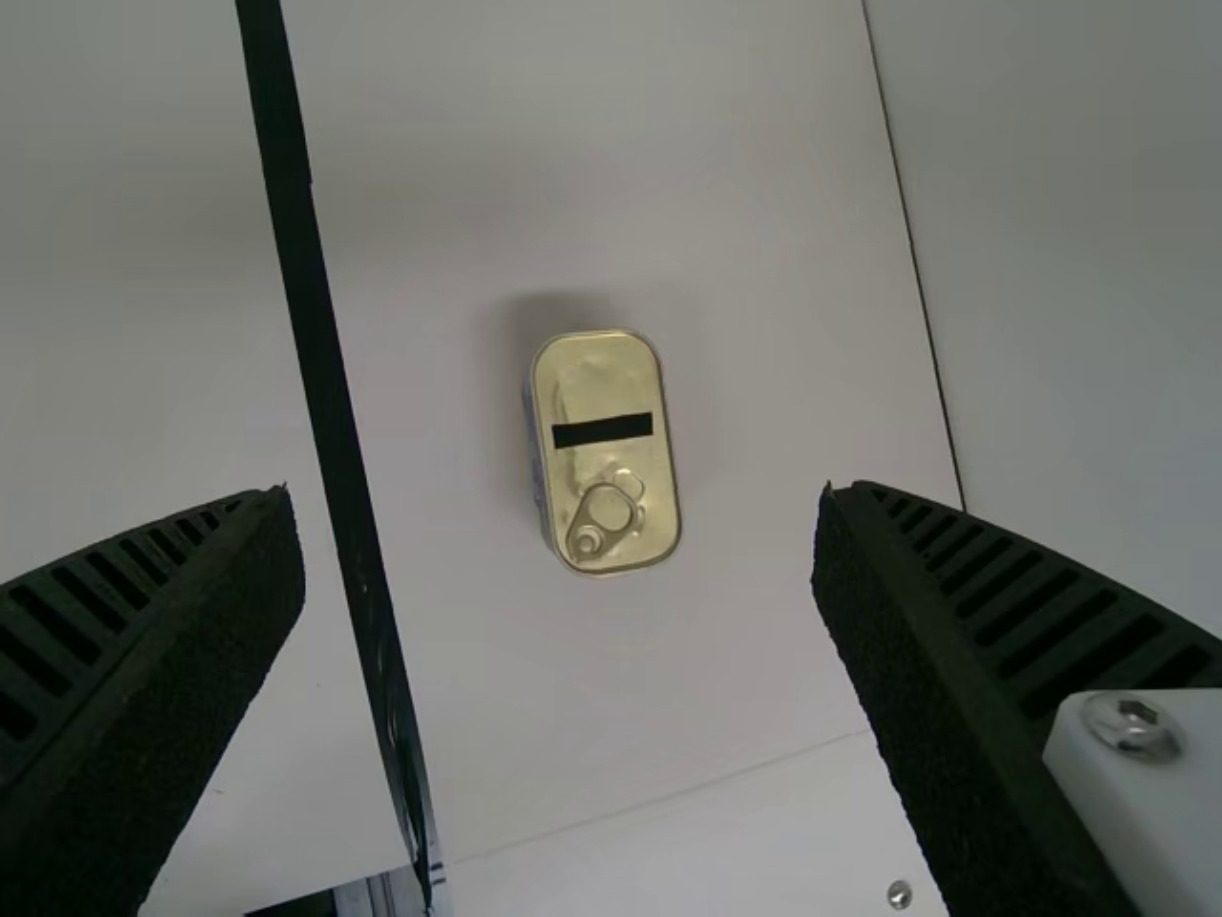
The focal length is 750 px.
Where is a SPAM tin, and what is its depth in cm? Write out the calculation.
Position in the image: (611, 373)
Edge pixels: (588, 331), (616, 572)
Span in the image = √((616 − 588)² + (572 − 331)²) = 243 px
Real span ≈ 10.1 cm
Depth = focal length × real span ÷ span in the image = 750 × 10.1 ÷ 243 = 31.2 cm
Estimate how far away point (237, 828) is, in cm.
31.3
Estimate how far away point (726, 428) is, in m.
0.38
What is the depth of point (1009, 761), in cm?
6.3
